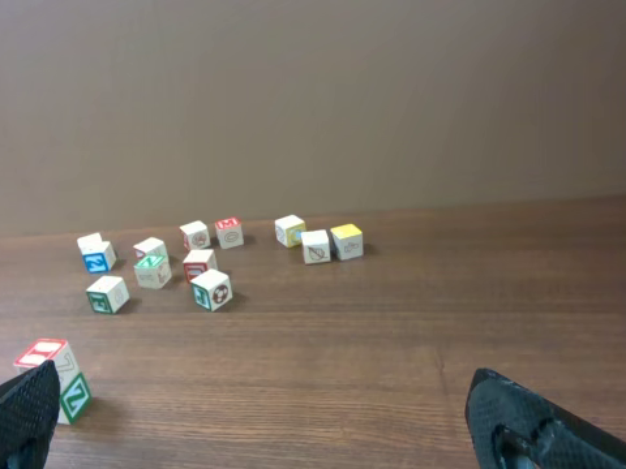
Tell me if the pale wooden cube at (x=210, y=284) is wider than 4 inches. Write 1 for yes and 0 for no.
0
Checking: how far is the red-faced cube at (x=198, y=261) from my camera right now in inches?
about 19 inches
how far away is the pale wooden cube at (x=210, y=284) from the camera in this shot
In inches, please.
about 17 inches
